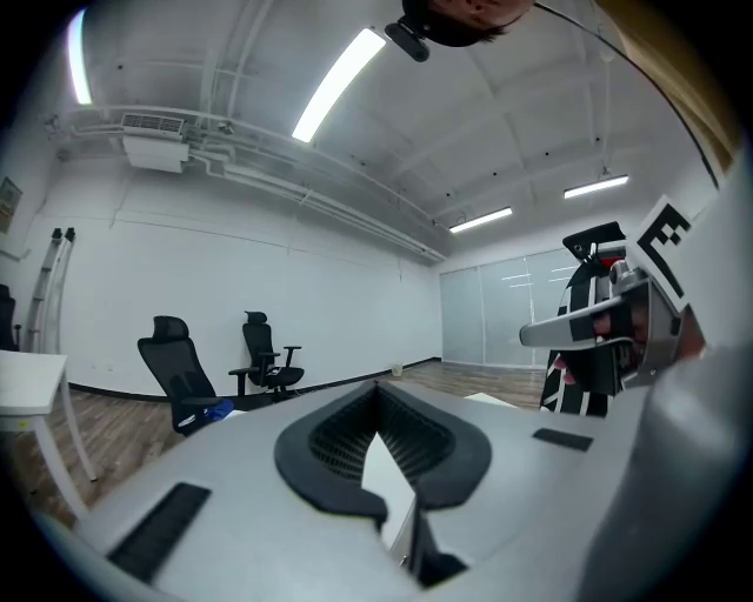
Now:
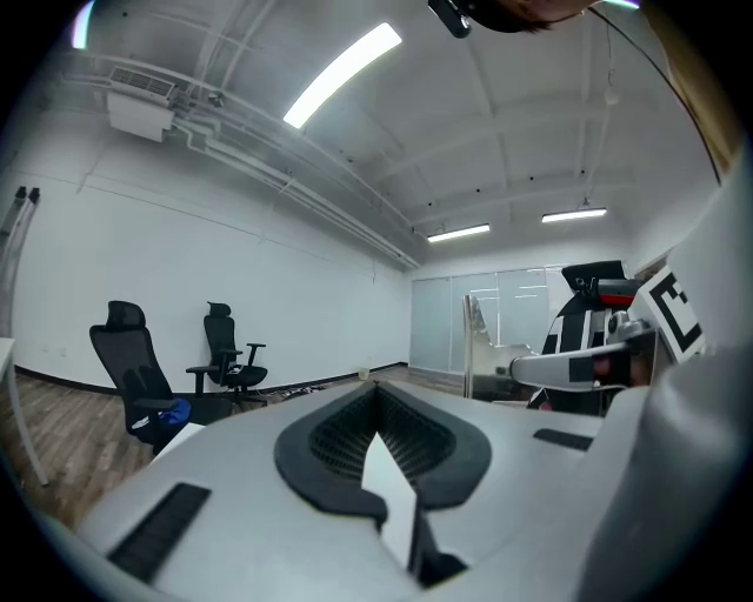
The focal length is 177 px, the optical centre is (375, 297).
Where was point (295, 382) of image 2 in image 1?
[331, 381]
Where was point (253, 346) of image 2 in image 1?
[289, 348]
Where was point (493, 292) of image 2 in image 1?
[524, 278]
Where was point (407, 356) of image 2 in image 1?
[441, 351]
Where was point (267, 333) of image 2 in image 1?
[303, 335]
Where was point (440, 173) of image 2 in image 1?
[453, 162]
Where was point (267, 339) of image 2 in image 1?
[303, 341]
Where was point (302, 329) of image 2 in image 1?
[335, 330]
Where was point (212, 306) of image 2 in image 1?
[249, 314]
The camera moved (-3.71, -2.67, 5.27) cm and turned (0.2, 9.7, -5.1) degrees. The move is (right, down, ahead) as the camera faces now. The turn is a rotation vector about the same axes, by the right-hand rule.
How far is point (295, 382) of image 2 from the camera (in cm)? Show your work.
Same point in image 1: (331, 381)
Lens distortion: too large to triangulate
Estimated depth ≈ 241.1 cm
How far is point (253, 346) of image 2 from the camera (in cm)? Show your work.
Same point in image 1: (289, 348)
Lens distortion: too large to triangulate
Estimated depth ≈ 182.1 cm
